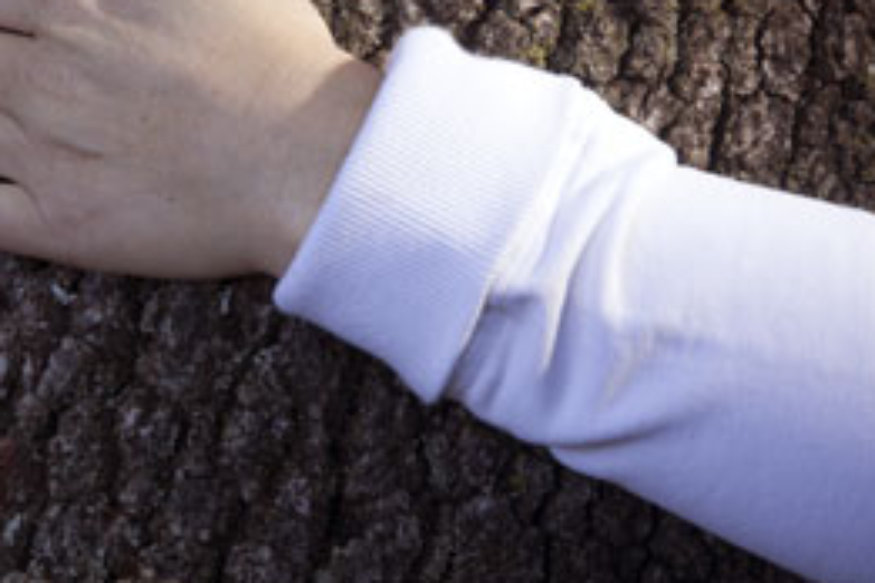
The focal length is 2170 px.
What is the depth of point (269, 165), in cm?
63.5
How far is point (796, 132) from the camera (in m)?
0.678
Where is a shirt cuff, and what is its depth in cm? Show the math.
Position in the image: (430, 206)
Edges: (357, 346), (501, 61)
Apparent span = √((501 − 357)² + (346 − 61)²) = 319 px
Real span ≈ 9.0 cm
Distance = focal length × real span / apparent span = 2170 × 9.0 / 319 = 61.2 cm
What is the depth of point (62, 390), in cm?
67.9
